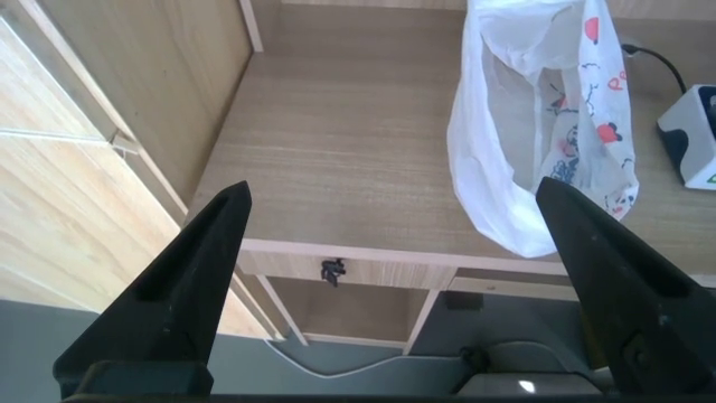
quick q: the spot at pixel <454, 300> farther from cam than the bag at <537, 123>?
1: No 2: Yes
2
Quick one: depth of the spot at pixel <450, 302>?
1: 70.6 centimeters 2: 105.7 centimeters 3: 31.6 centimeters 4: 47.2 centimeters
2
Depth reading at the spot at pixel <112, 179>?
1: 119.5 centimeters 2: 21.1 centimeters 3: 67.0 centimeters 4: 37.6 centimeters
4
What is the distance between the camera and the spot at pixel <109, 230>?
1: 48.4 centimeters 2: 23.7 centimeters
1
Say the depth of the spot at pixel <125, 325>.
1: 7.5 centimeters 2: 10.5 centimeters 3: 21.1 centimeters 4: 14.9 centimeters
1
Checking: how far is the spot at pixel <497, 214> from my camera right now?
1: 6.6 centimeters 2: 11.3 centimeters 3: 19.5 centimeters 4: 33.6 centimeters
4
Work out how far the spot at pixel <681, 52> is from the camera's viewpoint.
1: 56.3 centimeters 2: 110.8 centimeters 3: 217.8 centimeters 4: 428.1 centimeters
1
